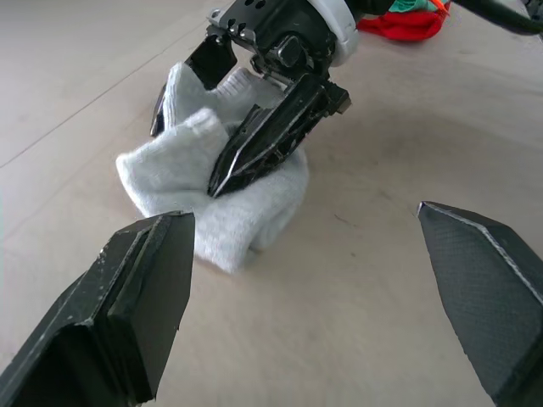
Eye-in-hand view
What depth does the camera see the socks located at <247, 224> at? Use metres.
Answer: 0.153 metres.
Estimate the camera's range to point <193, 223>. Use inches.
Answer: 3.9 inches.
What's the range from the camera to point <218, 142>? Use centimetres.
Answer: 16.4 centimetres.
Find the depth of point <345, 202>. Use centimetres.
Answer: 18.7 centimetres.
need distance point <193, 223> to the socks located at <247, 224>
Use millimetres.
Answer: 54 millimetres.
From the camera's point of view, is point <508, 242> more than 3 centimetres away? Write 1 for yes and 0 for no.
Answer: 1
